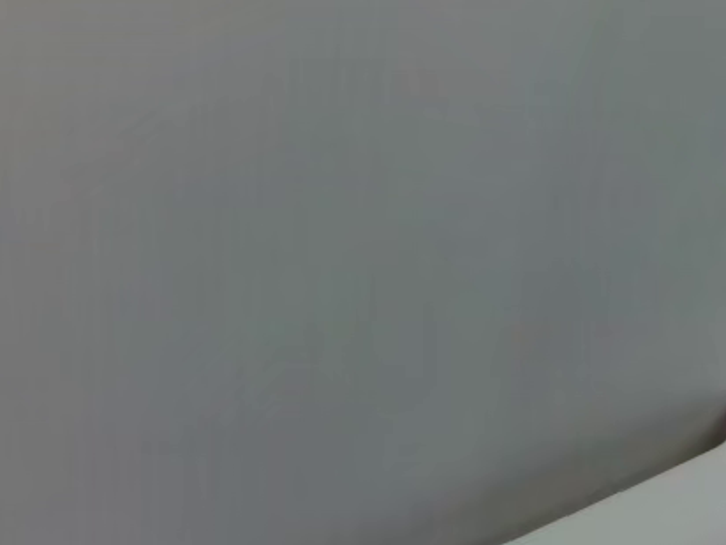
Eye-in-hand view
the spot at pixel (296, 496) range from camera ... 0.417 meters
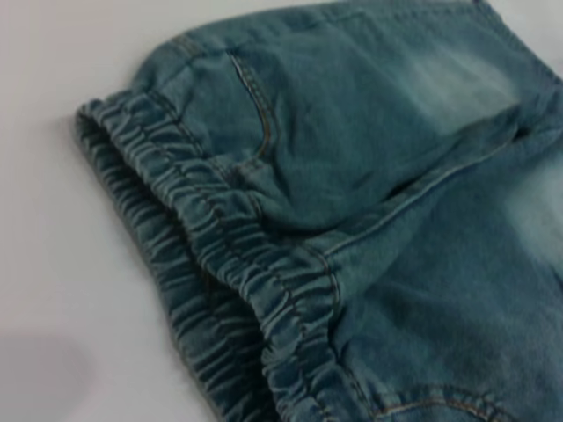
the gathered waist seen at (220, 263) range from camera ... 0.251 meters
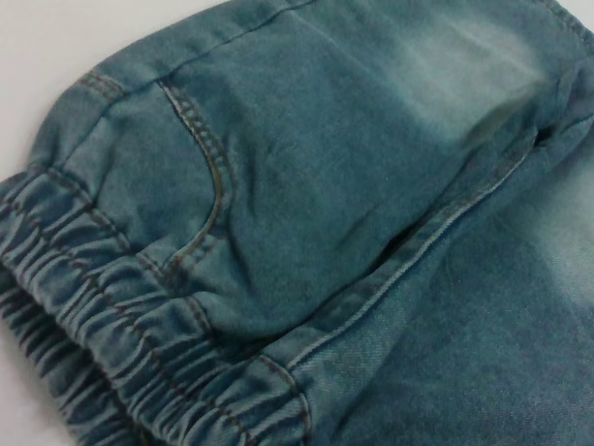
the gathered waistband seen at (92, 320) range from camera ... 0.214 meters
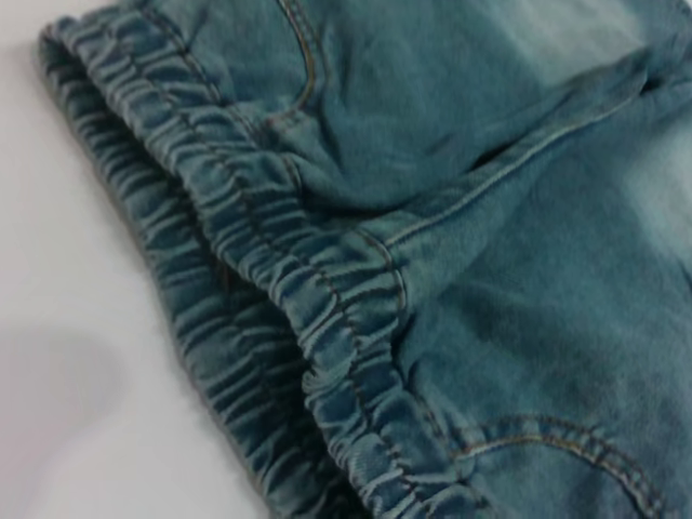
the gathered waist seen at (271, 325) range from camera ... 0.220 meters
